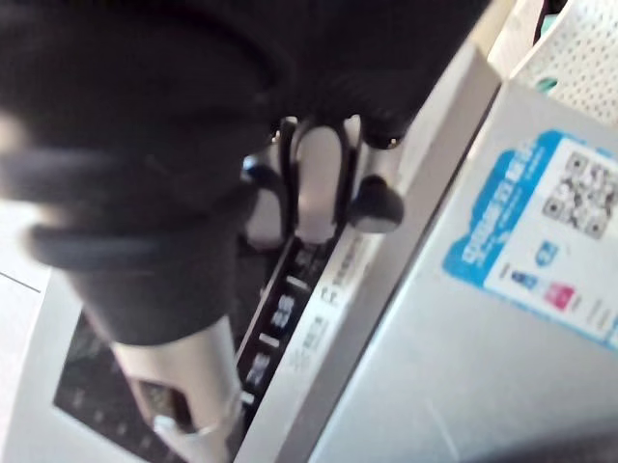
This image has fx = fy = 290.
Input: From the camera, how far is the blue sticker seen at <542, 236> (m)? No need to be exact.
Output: From where the picture was taken, the blue sticker seen at <542, 236> is about 0.11 metres away.
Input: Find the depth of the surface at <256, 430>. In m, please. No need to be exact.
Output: The surface at <256, 430> is at a depth of 0.12 metres.
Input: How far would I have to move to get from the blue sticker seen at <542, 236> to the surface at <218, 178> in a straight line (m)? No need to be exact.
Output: The vector from the blue sticker seen at <542, 236> to the surface at <218, 178> has a length of 0.12 metres.
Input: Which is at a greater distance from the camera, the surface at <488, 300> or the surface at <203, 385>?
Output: Measured from the camera, the farther of the surface at <488, 300> and the surface at <203, 385> is the surface at <488, 300>.
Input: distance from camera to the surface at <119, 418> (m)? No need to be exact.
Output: The picture puts the surface at <119, 418> at a depth of 0.14 metres.
